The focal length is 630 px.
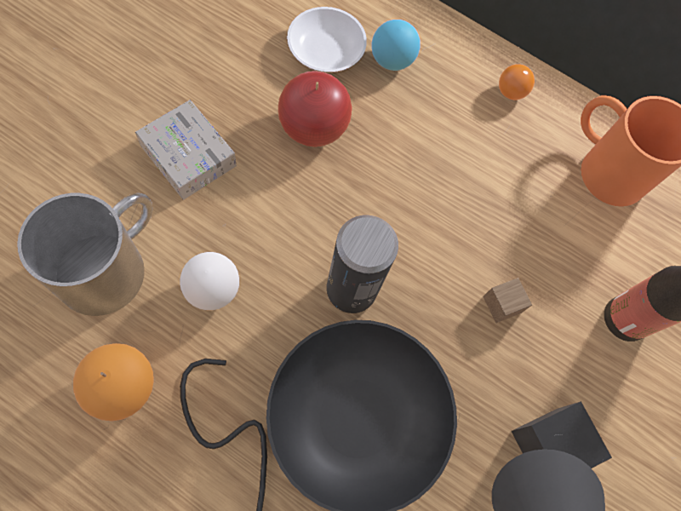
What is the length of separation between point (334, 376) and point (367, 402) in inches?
1.59

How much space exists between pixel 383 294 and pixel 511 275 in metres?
0.141

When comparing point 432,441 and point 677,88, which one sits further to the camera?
point 677,88

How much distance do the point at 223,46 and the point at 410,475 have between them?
523 mm

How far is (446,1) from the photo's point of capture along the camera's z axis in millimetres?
1013

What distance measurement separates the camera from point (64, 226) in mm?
601

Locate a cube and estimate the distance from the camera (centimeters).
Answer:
(564,434), 56.5 centimeters

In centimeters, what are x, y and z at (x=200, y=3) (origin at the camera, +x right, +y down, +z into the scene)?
(-17.1, -30.7, 76.5)

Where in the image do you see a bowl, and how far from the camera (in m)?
[327,39], 0.758 m

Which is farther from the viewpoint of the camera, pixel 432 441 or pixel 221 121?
pixel 221 121

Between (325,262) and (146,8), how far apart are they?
1.269ft

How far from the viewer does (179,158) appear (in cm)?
65.5

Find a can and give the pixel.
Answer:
[361,262]

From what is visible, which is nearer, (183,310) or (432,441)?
(432,441)

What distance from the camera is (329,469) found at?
22.78 inches

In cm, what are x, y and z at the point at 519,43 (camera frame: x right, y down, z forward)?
(28.4, -33.5, 99.5)

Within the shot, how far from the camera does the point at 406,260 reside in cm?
67.0

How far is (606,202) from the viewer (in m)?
0.714

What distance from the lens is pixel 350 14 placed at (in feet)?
2.464

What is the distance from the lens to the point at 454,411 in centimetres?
57.3

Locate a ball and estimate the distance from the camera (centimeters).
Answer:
(209, 281), 58.5 centimeters
